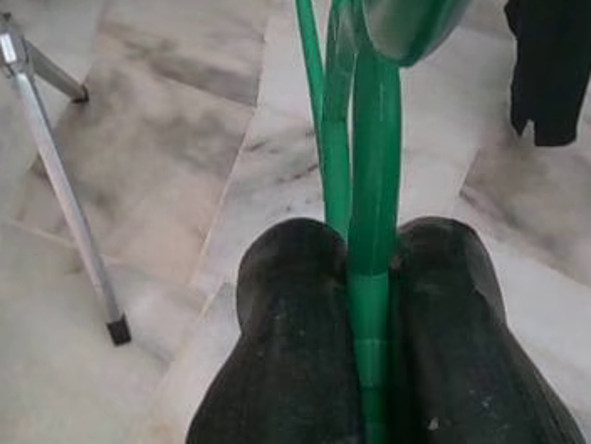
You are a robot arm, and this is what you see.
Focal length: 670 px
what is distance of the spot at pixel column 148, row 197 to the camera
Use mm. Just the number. 980
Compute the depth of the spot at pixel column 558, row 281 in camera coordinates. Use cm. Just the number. 87.5
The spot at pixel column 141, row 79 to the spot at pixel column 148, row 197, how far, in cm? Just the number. 25.2
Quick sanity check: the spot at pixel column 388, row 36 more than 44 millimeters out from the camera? yes
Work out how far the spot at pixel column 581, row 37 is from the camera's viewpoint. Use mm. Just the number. 758
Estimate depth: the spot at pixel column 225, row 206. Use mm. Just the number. 963
